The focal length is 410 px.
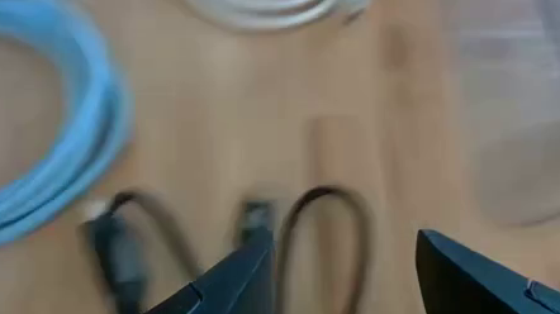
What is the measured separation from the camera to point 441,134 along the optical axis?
230 millimetres

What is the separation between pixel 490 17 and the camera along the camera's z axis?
26.5 cm

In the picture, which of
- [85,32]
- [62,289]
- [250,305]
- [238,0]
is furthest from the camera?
[238,0]

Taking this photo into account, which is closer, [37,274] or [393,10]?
[37,274]

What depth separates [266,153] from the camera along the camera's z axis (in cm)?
22.2

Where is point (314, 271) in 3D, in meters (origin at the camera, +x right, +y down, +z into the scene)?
(0.017, 0.056, 0.199)

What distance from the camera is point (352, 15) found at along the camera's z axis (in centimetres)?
26.0

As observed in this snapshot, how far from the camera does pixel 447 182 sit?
219mm

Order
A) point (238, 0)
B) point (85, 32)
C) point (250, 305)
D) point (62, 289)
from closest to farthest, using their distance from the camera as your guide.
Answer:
point (250, 305), point (62, 289), point (85, 32), point (238, 0)

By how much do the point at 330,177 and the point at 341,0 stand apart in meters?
0.118

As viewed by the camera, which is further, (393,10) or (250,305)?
(393,10)

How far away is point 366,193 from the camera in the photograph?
216 millimetres

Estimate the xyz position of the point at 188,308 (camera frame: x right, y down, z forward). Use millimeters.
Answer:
(-15, 24, 66)

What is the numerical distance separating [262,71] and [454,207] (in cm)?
13.0

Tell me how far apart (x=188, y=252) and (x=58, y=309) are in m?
0.061

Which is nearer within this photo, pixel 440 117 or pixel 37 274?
pixel 37 274

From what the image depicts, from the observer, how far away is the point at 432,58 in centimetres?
25.1

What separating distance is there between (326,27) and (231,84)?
0.228ft

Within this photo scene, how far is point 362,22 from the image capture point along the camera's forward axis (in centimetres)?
25.9

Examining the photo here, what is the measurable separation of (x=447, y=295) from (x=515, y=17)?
25.0 cm

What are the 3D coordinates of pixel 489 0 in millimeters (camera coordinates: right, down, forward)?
(140, -104, 271)

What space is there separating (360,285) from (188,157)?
0.109 metres

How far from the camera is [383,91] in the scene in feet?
0.787
